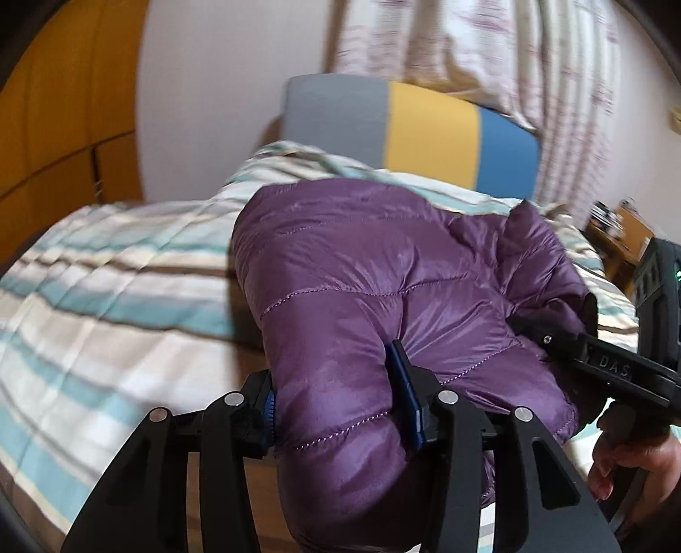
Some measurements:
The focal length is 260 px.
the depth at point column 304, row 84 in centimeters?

75.0

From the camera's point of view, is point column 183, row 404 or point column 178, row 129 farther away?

point column 178, row 129

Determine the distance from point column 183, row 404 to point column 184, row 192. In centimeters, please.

147.5

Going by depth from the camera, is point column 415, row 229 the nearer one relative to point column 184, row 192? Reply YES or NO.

YES

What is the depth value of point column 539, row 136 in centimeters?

85.2

